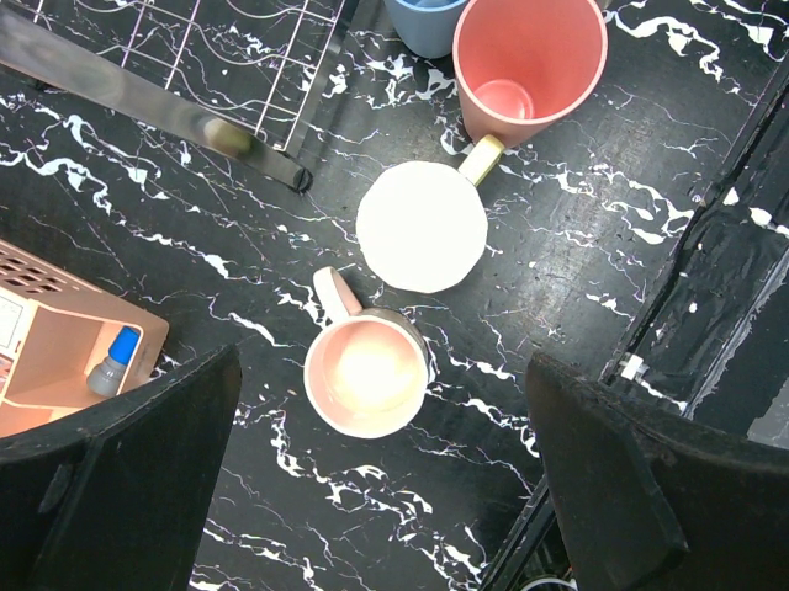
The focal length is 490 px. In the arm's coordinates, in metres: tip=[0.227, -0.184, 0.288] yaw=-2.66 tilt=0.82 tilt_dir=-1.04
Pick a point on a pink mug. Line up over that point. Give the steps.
Pink mug: at (365, 366)
Where the gripper would land: (404, 305)
Offset right in the image ≈ -0.034 m
Offset up in the image ≈ -0.054 m
Image right, in the arm's axes = (cos(yaw), sin(yaw)) = (cos(-2.66), sin(-2.66)) = (-0.886, -0.463)
Image up, in the arm's axes = (-sin(yaw), cos(yaw)) = (0.463, -0.886)
Move = offset right · image right + offset up · image up = -0.034 · (-0.886, -0.463) + (-0.054) · (0.463, -0.886) = (0.005, 0.064) m
New position = tip + move = (0.227, -0.184) + (0.005, 0.064) = (0.232, -0.120) m
Length of the move = √(0.005² + 0.064²) = 0.064 m
Lined up before moving (within 0.02 m)? 0.064 ≥ 0.02, so no
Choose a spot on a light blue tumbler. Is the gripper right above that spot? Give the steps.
Light blue tumbler: at (423, 24)
Where the gripper would land: (404, 305)
Offset right in the image ≈ 0.015 m
Offset up in the image ≈ 0.195 m
Image right, in the arm's axes = (cos(yaw), sin(yaw)) = (cos(-2.66), sin(-2.66)) = (-0.886, -0.463)
Image up, in the arm's axes = (-sin(yaw), cos(yaw)) = (0.463, -0.886)
Move = offset right · image right + offset up · image up = 0.015 · (-0.886, -0.463) + 0.195 · (0.463, -0.886) = (0.077, -0.180) m
New position = tip + move = (0.227, -0.184) + (0.077, -0.180) = (0.304, -0.364) m
Length of the move = √(0.077² + (-0.180)²) = 0.196 m
Lined up (within 0.02 m)? 0.196 ≥ 0.02, so no
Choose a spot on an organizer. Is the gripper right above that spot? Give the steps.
Organizer: at (62, 323)
Where the gripper would land: (404, 305)
Offset right in the image ≈ -0.279 m
Offset up in the image ≈ -0.014 m
Image right, in the arm's axes = (cos(yaw), sin(yaw)) = (cos(-2.66), sin(-2.66)) = (-0.886, -0.463)
Image up, in the arm's axes = (-sin(yaw), cos(yaw)) = (0.463, -0.886)
Move = offset right · image right + offset up · image up = -0.279 · (-0.886, -0.463) + (-0.014) · (0.463, -0.886) = (0.241, 0.142) m
New position = tip + move = (0.227, -0.184) + (0.241, 0.142) = (0.468, -0.042) m
Length of the move = √(0.241² + 0.142²) = 0.280 m
Lined up (within 0.02 m)? 0.280 ≥ 0.02, so no
